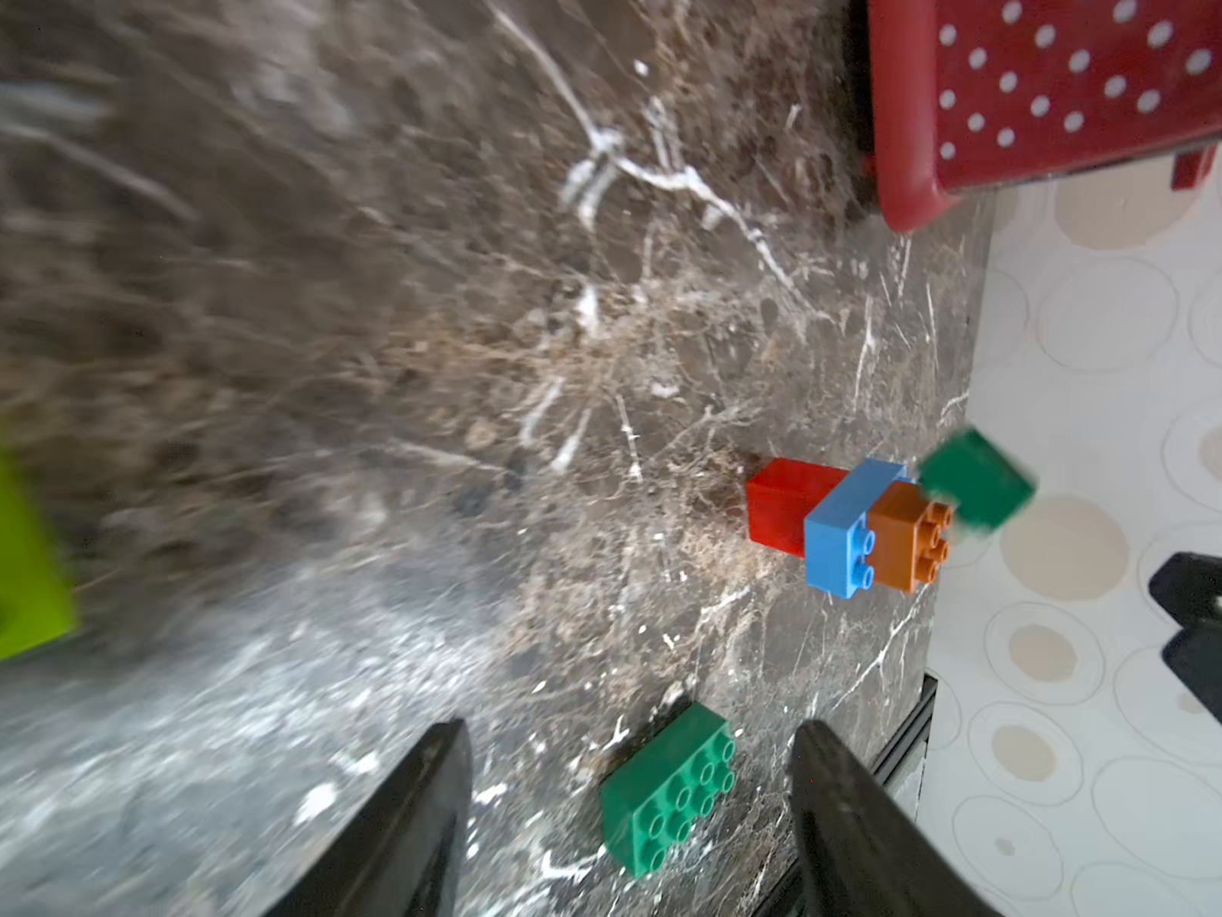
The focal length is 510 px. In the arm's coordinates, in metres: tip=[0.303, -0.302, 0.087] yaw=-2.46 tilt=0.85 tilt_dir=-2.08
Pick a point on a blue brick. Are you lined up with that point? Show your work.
Blue brick: pixel (838, 536)
Spot straight below the gripper: (434, 613)
Offset right in the picture ≈ 0.142 m
Offset up in the picture ≈ -0.001 m
Picture right, in the arm's axes = (cos(yaw), sin(yaw)) = (cos(-2.46), sin(-2.46)) = (-0.777, -0.630)
Picture up, in the arm's axes = (-sin(yaw), cos(yaw)) = (0.630, -0.777)
Move = offset right × picture right + offset up × picture up = 0.142 × (-0.777, -0.630) + (-0.001) × (0.630, -0.777) = (-0.111, -0.089) m
Target = tip + move = (0.303, -0.302) + (-0.111, -0.089) = (0.192, -0.391) m
Length of the move = √((-0.111)² + (-0.089)²) = 0.142 m
Lined up (within 0.02 m)? 0.142 ≥ 0.02, so no
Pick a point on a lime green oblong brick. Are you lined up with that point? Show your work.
Lime green oblong brick: pixel (690, 753)
Spot straight below the gripper: (434, 613)
Offset right in the picture ≈ 0.099 m
Offset up in the picture ≈ -0.091 m
Picture right, in the arm's axes = (cos(yaw), sin(yaw)) = (cos(-2.46), sin(-2.46)) = (-0.777, -0.630)
Picture up, in the arm's axes = (-sin(yaw), cos(yaw)) = (0.630, -0.777)
Move = offset right × picture right + offset up × picture up = 0.099 × (-0.777, -0.630) + (-0.091) × (0.630, -0.777) = (-0.134, 0.008) m
Target = tip + move = (0.303, -0.302) + (-0.134, 0.008) = (0.169, -0.294) m
Length of the move = √((-0.134)² + 0.008²) = 0.134 m
Lined up (within 0.02 m)? 0.134 ≥ 0.02, so no
